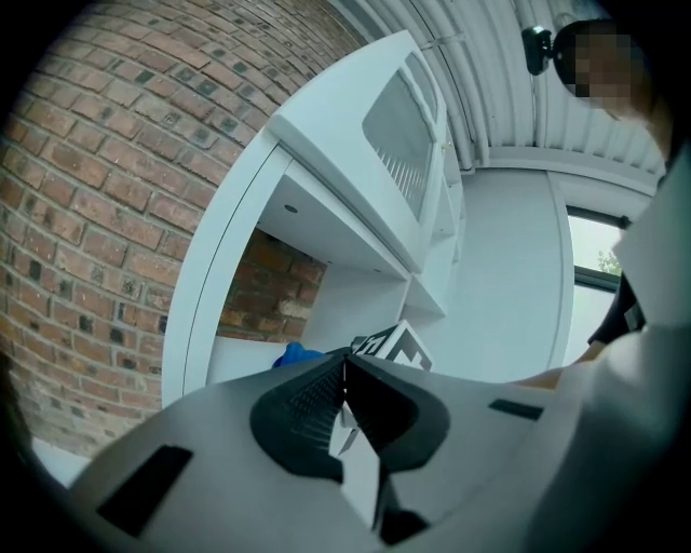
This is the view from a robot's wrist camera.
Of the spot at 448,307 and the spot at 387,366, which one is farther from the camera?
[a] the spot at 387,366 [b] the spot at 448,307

[b] the spot at 448,307

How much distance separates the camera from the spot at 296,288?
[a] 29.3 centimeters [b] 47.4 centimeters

[b] 47.4 centimeters

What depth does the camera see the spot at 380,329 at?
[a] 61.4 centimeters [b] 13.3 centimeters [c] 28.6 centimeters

[c] 28.6 centimeters

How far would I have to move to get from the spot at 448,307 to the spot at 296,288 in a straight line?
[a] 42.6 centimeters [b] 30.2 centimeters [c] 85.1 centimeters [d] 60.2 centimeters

[c] 85.1 centimeters

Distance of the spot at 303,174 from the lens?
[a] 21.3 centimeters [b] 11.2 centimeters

[b] 11.2 centimeters

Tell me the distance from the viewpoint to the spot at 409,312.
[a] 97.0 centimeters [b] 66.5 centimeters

[a] 97.0 centimeters

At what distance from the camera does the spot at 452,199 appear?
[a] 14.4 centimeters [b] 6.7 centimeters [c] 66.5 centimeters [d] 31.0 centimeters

[c] 66.5 centimeters

